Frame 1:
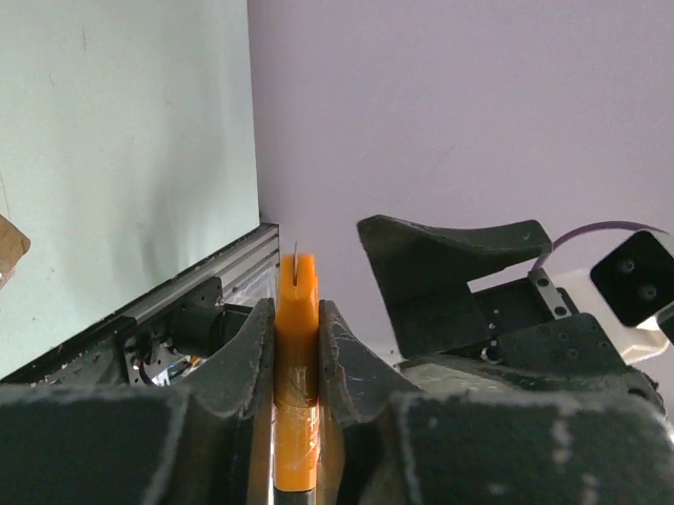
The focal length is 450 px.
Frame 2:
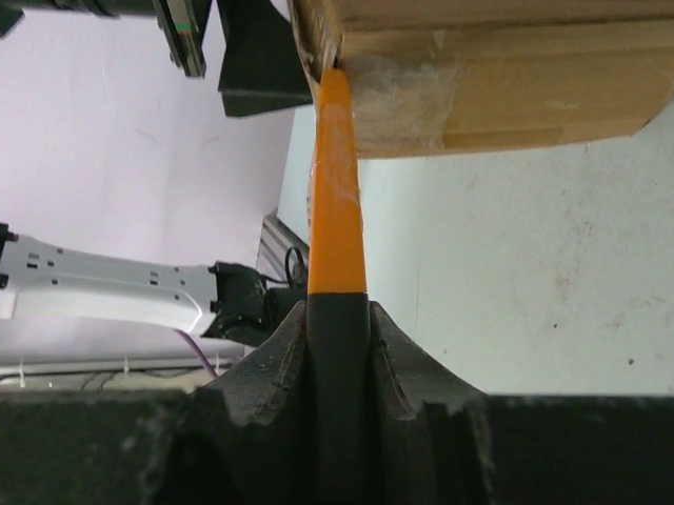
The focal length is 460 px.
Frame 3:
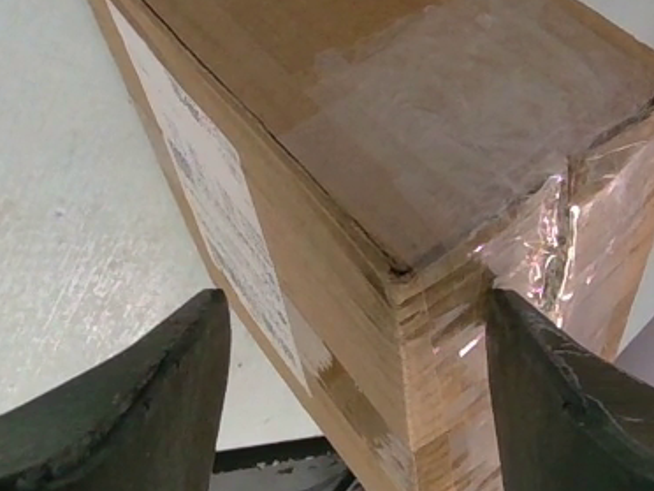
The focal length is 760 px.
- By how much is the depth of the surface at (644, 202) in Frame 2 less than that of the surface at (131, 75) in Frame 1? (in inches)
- 8.9 in
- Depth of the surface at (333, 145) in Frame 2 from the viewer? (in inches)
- approx. 5.2 in
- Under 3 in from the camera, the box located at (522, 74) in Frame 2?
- no
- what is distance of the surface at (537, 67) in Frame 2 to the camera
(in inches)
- approx. 7.0 in
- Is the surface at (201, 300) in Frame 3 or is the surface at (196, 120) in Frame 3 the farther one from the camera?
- the surface at (196, 120) in Frame 3
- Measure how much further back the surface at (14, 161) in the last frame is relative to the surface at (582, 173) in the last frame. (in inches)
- approx. 5.0 in
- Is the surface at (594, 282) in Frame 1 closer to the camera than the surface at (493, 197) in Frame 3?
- no
